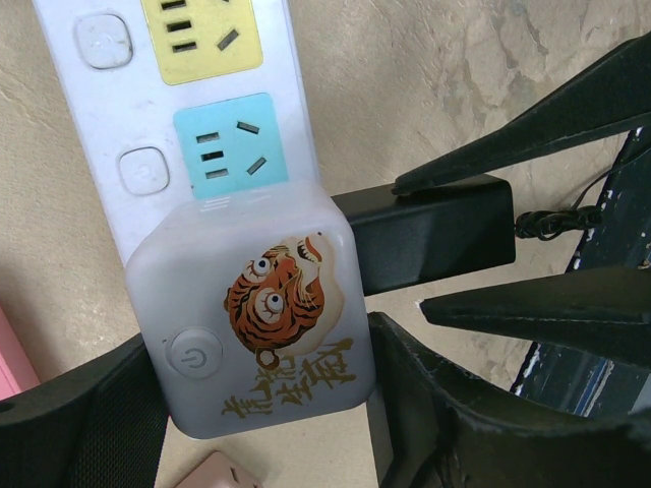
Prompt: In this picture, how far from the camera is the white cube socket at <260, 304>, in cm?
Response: 10.3cm.

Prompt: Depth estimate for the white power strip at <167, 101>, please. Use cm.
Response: 14.2cm.

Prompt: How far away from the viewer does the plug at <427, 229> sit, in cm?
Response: 12.4cm.

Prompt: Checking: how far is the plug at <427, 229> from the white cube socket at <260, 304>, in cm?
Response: 5.2cm.

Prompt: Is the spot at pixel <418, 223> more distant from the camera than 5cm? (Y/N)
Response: Y.

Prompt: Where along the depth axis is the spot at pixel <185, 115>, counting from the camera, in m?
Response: 0.143m.

